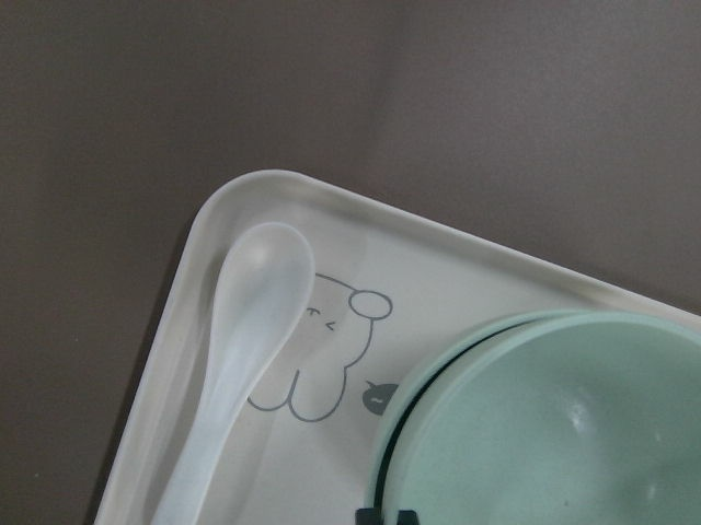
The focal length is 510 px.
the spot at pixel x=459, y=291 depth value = 22.5 centimetres
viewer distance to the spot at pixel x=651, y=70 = 23.4 centimetres
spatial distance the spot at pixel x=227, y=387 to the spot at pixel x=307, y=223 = 7.4 centimetres
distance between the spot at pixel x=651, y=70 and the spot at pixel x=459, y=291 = 13.6 centimetres
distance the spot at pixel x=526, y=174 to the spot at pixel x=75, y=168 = 19.2 centimetres
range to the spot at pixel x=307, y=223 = 21.6 centimetres
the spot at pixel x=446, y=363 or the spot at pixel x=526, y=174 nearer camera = the spot at pixel x=446, y=363
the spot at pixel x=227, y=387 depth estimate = 20.2 centimetres
